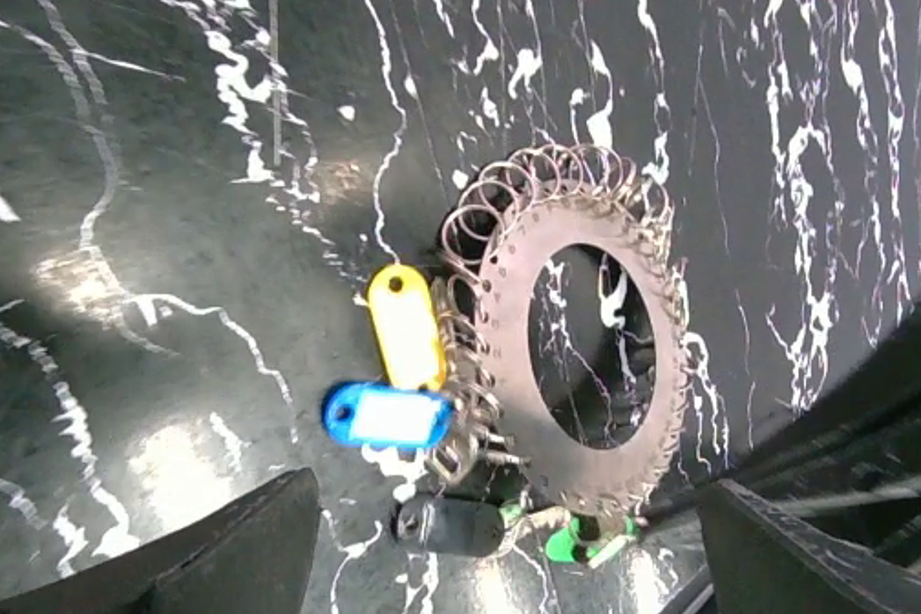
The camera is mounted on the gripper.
Q1. Does the yellow key at (404,326) measure more than 1 cm in width? Format: JSON
A1. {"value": true}

Q2. To be placed on the blue key at (388,417), does the black key at (452,527) have to go down or up in the frame? Format: JSON
A2. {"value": "up"}

Q3. Answer up or down. In the frame, which way is the black key at (452,527) from the yellow key at (404,326)? Format: JSON
A3. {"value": "down"}

